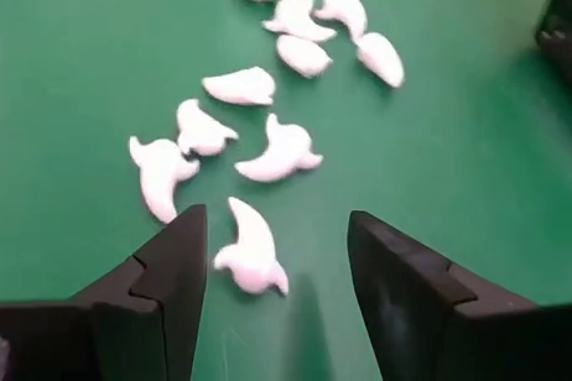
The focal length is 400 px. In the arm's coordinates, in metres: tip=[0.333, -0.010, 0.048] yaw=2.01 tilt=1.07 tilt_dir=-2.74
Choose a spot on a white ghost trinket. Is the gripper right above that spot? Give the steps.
White ghost trinket: pixel (251, 250)
Going straight down, the gripper lands at: (268, 273)
Error right in the picture ≈ -0.005 m
Error up in the picture ≈ 0.008 m
Picture right, in the arm's axes = (cos(yaw), sin(yaw)) = (cos(2.01), sin(2.01)) = (-0.425, 0.905)
Picture up, in the arm's axes = (-sin(yaw), cos(yaw)) = (-0.905, -0.425)
Move = error right × picture right + error up × picture up = -0.005 × (-0.425, 0.905) + 0.008 × (-0.905, -0.425) = (-0.005, -0.008) m
New position = tip + move = (0.333, -0.010) + (-0.005, -0.008) = (0.328, -0.018) m
Length of the move = √((-0.005)² + (-0.008)²) = 0.009 m
Lined up (within 0.02 m)? 0.009 < 0.02, so yes
